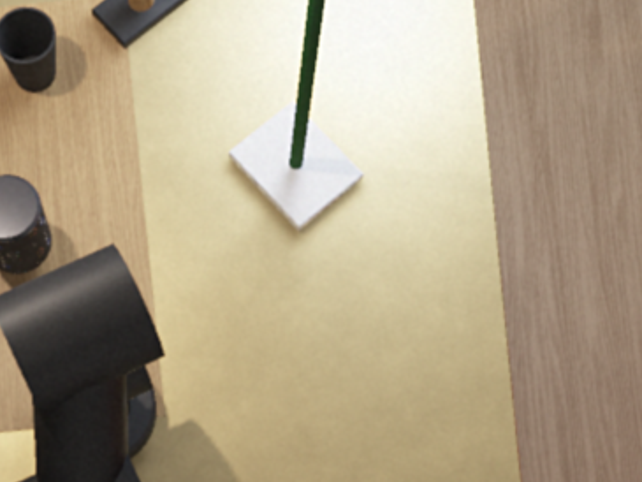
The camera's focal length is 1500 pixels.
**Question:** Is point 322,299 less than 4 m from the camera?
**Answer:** yes

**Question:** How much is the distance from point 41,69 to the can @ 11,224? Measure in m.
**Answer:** about 0.20 m

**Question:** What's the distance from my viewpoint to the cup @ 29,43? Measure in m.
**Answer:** about 1.64 m

